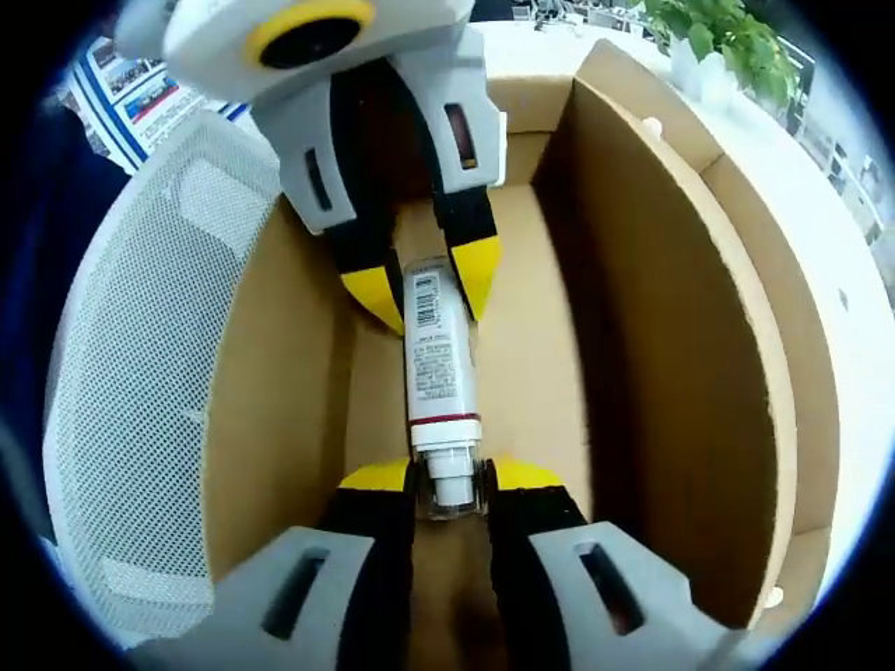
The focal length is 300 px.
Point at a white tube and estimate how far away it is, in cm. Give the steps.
Position in the image: (442, 411)
Endpoints: (406, 391), (475, 383)
Size in pixels = √((475 - 406)² + (391 - 383)²) = 69 px
Actual size ≈ 2.9 cm
Depth = focal length × actual size / size in pixels = 300 × 2.9 / 69 = 12.6 cm
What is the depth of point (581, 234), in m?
0.167
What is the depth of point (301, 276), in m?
0.127
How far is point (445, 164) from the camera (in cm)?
9.4
